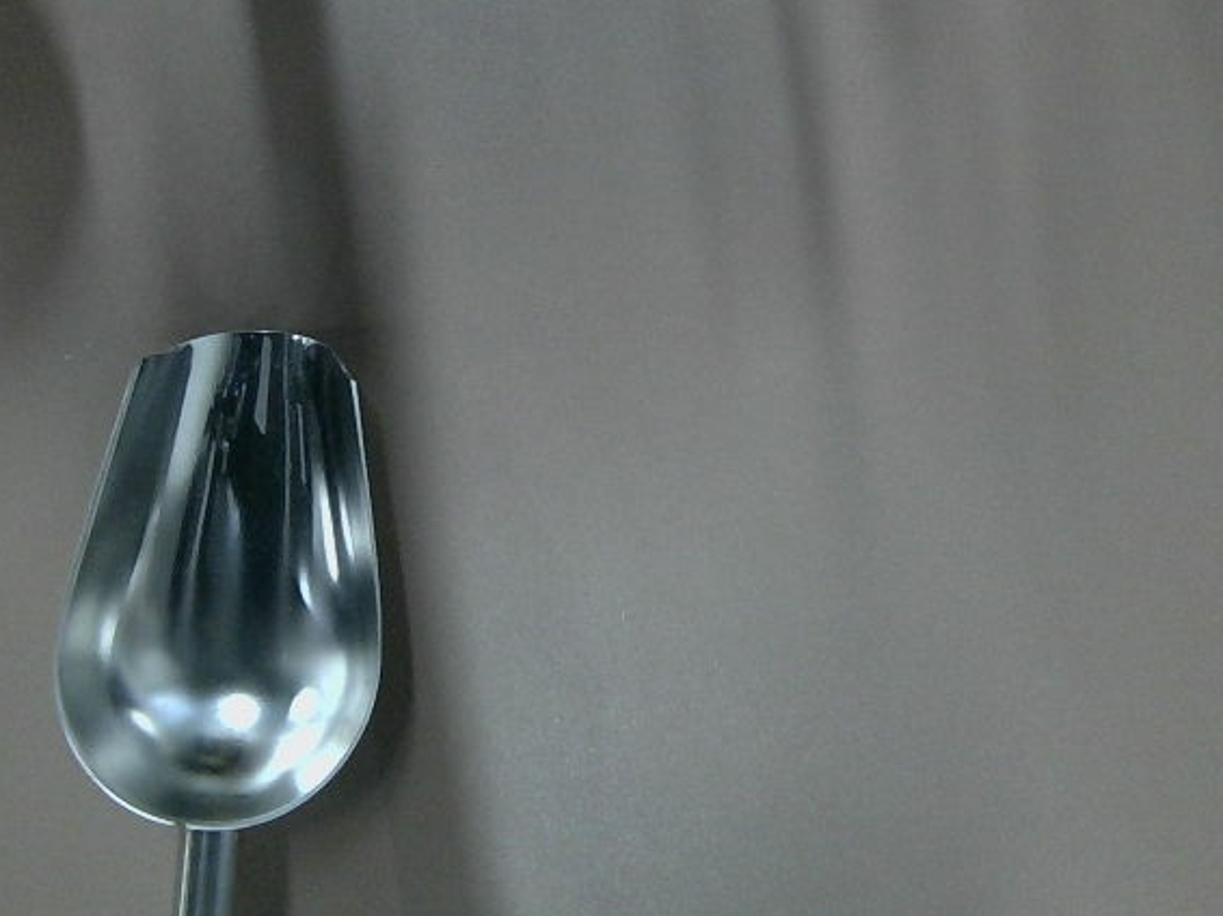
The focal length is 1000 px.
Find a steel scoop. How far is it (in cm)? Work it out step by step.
Position in the image: (223, 569)
Edge pixels: (61, 632), (381, 632)
Size in the image = 381 - 61 = 320 px
Real size ≈ 9.5 cm
Depth = focal length · real size / size in the image = 1000 · 9.5 / 320 = 29.7 cm
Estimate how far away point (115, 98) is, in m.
0.320
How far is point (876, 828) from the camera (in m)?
0.332
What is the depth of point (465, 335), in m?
0.322
